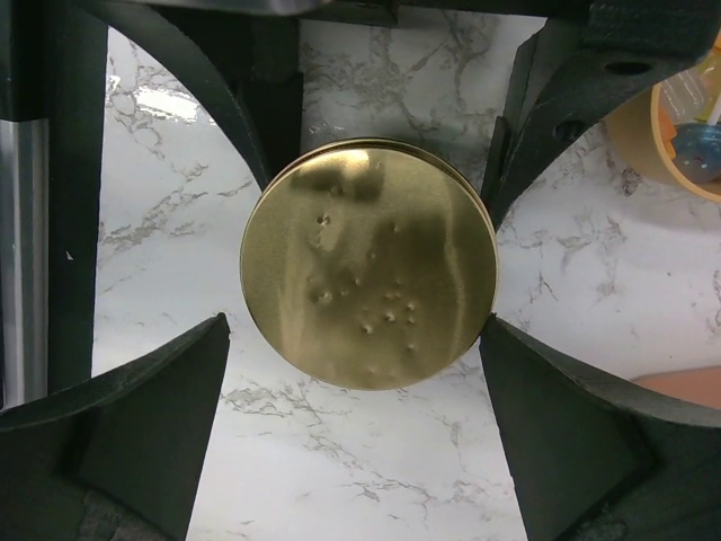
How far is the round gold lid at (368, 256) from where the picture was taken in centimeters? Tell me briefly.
13.6 centimetres.
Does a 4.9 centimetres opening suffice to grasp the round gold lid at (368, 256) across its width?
No.
